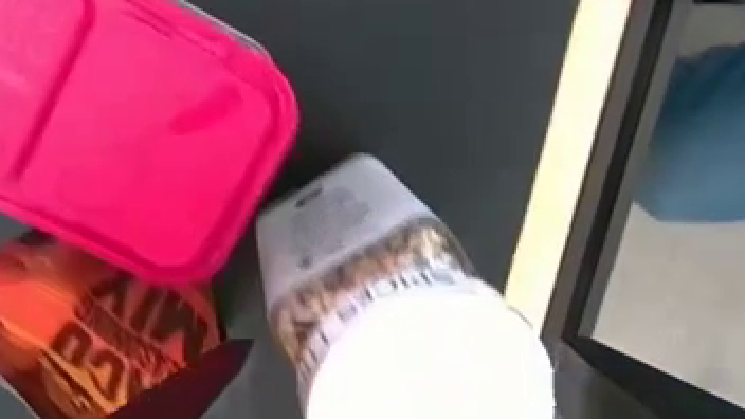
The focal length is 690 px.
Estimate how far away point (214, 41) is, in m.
0.119
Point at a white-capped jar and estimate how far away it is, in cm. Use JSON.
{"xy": [422, 362], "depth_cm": 11.7}
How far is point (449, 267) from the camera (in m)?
0.126
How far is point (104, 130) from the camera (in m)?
0.121
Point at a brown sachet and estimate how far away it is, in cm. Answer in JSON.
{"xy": [79, 333], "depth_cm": 13.3}
